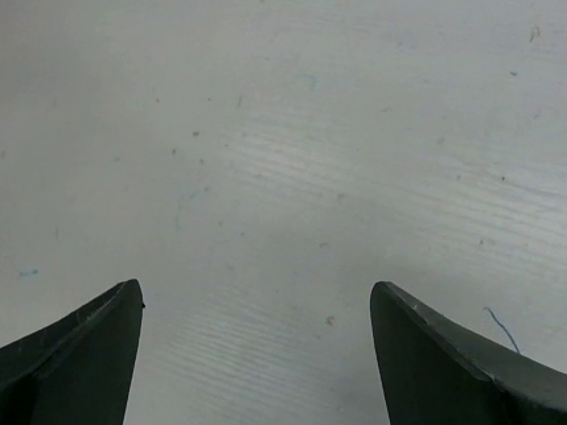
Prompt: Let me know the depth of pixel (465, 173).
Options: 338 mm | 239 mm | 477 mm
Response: 239 mm

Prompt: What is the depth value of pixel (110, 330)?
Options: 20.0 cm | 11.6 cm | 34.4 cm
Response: 11.6 cm

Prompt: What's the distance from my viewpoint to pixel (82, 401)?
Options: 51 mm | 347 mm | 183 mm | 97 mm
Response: 97 mm

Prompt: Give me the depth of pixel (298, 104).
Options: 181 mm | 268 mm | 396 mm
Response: 268 mm

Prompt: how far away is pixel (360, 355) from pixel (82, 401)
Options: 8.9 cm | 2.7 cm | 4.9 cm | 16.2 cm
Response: 16.2 cm

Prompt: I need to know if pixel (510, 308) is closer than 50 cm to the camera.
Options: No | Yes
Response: Yes

